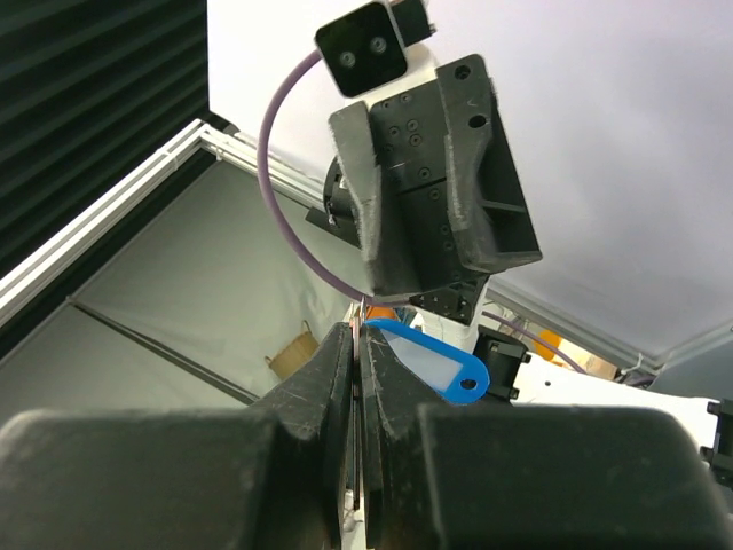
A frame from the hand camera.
[request] Distance of the point at 108,289 from the lens?
a) 4 feet
b) 9 feet
[reply] b) 9 feet
[request] How far does the camera sit from the point at 538,201?
a) 10 feet
b) 1 foot
c) 2 feet
d) 5 feet
[reply] c) 2 feet
[request] am i right that the point at 198,55 is further from camera than the point at 301,181
a) No
b) Yes
[reply] b) Yes
[request] Which one is more in the foreground, the point at 103,61 or the point at 554,401?
a) the point at 103,61
b) the point at 554,401
[reply] b) the point at 554,401
[request] what is distance between the point at 144,351 and the point at 198,55
a) 4 feet
b) 7 feet
[reply] b) 7 feet
[request] Checking: how far is the point at 144,351 from my camera right now?
a) 4 feet
b) 1 foot
c) 2 feet
d) 8 feet
[reply] d) 8 feet
[request] Distance from the point at 301,181 to the point at 108,289?
a) 6 feet
b) 8 feet
[reply] b) 8 feet
